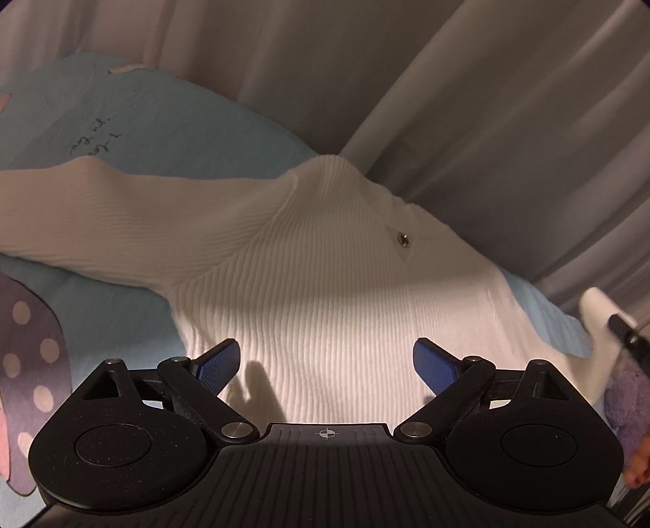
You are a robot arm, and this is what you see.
Prompt: Check which of the light blue bed sheet at <142, 134> and pixel <472, 156> is farther from the camera.
Response: pixel <472, 156>

Prompt: Check which of pixel <176, 33> and the white ribbed sweater at <325, 284> is farther from the camera.
Response: pixel <176, 33>

Prompt: Check which of pixel <184, 145> and pixel <213, 415> is farther from the camera.
Response: pixel <184, 145>

Prompt: Check which of pixel <366, 302> and pixel <549, 207> is farther from the camera.
Response: pixel <549, 207>

